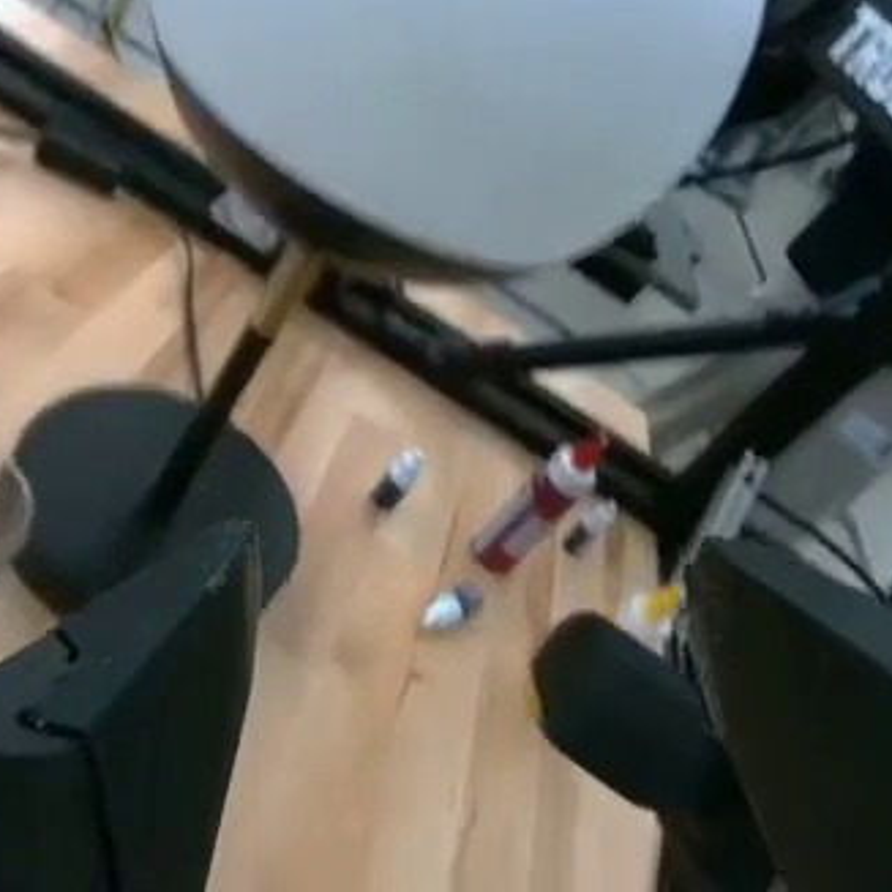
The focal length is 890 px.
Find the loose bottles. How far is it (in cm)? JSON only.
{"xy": [538, 508], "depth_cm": 55.6}
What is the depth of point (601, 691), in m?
0.223
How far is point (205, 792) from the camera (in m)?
0.085
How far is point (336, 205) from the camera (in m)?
0.266
